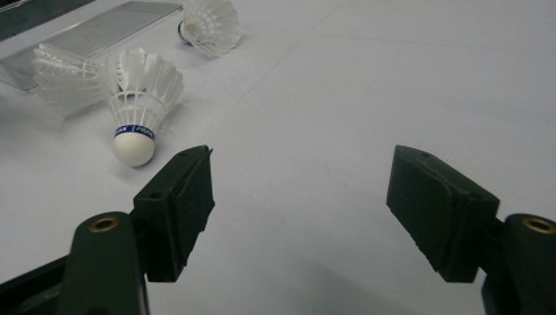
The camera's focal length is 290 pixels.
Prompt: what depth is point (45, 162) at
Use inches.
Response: About 8.6 inches from the camera.

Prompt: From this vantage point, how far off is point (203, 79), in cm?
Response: The camera is 27.2 centimetres from point (203, 79).

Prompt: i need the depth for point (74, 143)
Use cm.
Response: It's about 23.1 centimetres away.

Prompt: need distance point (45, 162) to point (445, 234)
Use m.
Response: approx 0.268 metres

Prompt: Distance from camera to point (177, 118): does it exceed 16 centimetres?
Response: Yes.

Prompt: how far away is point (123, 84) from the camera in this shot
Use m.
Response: Point (123, 84) sits about 0.200 metres away.

